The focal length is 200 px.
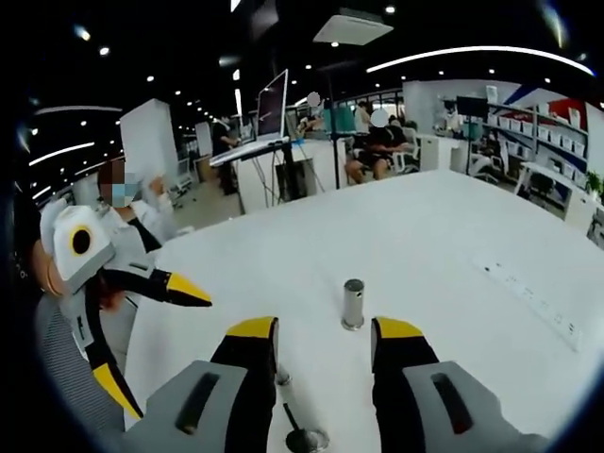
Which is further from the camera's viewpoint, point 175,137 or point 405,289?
point 175,137

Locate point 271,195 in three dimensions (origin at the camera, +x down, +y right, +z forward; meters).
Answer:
(-0.361, -0.451, 2.039)

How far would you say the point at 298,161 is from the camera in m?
2.049

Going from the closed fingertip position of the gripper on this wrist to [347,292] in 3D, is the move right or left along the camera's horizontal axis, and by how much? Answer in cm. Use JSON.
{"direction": "right", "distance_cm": 2.8}

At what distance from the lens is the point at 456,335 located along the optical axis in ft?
0.538

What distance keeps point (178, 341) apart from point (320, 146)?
2091 millimetres

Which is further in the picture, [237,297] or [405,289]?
[237,297]

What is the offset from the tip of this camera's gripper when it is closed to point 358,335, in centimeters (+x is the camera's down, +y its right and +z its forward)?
(5.6, 4.5, 7.2)

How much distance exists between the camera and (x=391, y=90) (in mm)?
3892

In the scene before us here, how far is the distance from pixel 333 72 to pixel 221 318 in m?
1.941

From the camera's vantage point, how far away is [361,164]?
2.140m

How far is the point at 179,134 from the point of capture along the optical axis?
3432mm

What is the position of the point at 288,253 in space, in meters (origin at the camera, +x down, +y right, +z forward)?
(0.041, -0.047, 0.353)

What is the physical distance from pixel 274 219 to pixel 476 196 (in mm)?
630

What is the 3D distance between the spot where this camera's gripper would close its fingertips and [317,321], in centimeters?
10.8

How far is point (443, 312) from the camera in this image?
7.75 inches

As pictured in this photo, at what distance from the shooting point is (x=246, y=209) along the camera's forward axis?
2033mm

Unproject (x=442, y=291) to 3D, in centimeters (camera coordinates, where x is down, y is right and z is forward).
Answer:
(8.4, 17.6, 22.7)

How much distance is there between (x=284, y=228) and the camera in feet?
1.426

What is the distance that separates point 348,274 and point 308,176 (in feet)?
6.480

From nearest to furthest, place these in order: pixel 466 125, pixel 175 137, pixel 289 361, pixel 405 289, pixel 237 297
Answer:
pixel 289 361 < pixel 405 289 < pixel 237 297 < pixel 466 125 < pixel 175 137

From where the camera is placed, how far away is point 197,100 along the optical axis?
346.6 centimetres

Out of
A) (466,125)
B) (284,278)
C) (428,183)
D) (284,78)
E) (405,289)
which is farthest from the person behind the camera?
(466,125)

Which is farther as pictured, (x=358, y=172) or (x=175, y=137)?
(x=175, y=137)

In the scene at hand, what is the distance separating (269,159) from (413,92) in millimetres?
4441

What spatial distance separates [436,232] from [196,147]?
16.771 feet

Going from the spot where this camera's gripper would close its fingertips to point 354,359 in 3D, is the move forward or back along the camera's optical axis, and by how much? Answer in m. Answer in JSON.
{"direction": "forward", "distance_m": 0.047}
